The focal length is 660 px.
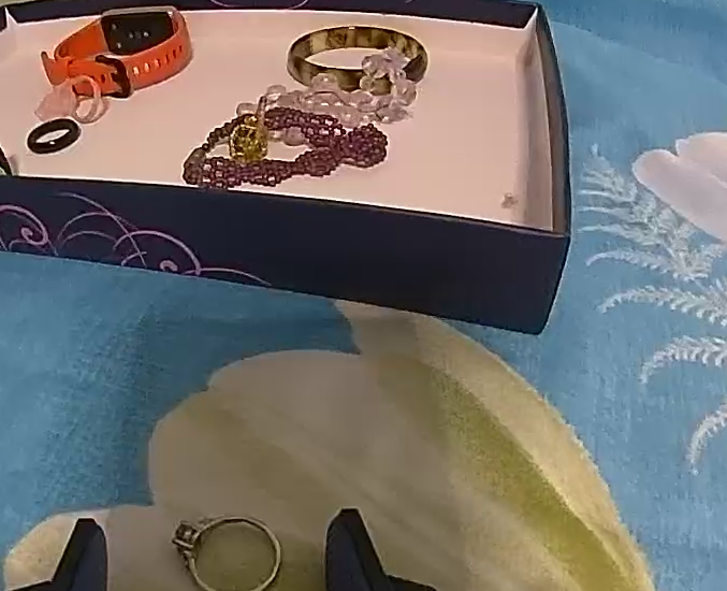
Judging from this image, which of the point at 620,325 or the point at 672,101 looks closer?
the point at 620,325

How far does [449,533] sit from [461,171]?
0.436 ft

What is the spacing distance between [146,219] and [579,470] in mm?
125

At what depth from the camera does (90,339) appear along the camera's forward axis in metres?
0.164

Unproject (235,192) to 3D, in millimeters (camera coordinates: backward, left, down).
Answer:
(-158, 31, -25)

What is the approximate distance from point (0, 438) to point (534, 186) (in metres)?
0.178

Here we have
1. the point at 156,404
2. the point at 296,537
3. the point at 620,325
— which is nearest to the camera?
the point at 296,537

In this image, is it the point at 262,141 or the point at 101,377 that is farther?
the point at 262,141

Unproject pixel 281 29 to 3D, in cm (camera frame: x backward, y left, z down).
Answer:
(-30.7, 3.5, -13.2)

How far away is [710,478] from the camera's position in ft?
0.443

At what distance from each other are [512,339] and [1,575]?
0.437ft

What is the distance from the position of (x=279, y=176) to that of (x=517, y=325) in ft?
0.312

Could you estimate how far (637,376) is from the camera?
0.158 meters

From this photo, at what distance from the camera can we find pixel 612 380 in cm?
15.7

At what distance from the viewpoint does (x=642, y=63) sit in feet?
0.993

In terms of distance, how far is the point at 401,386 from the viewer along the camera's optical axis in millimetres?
154

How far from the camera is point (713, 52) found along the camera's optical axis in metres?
0.342

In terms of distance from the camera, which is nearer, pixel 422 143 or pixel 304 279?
pixel 304 279

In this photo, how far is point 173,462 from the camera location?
5.38 inches

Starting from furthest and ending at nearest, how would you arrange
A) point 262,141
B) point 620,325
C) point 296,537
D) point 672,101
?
1. point 672,101
2. point 262,141
3. point 620,325
4. point 296,537

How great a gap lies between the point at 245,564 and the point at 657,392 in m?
0.108

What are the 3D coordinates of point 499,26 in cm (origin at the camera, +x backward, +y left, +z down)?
(-29.0, -6.9, -12.6)

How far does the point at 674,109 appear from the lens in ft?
0.892
